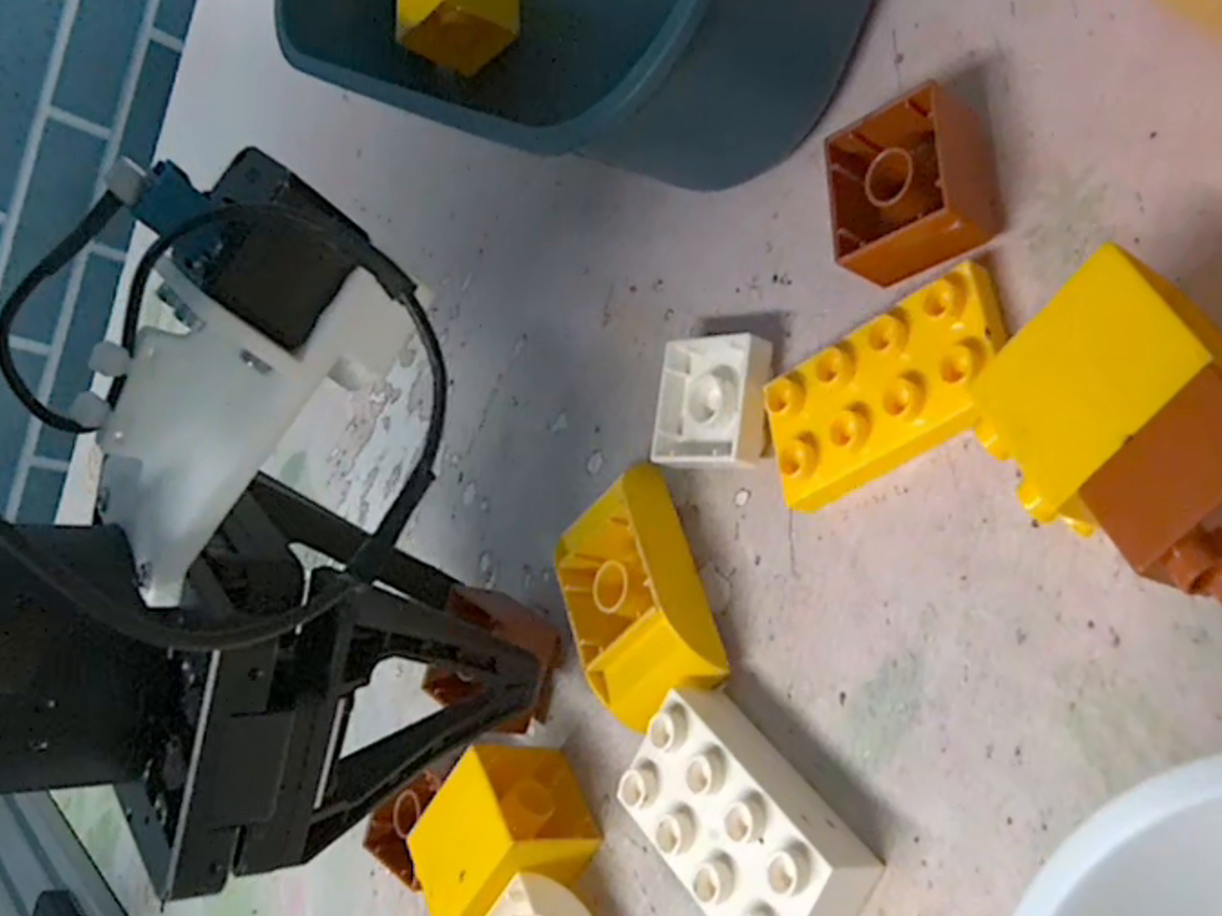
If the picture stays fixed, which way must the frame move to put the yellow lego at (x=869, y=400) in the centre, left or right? Right.
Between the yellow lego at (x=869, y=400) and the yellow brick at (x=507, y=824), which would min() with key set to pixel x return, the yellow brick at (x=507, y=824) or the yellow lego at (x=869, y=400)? The yellow brick.
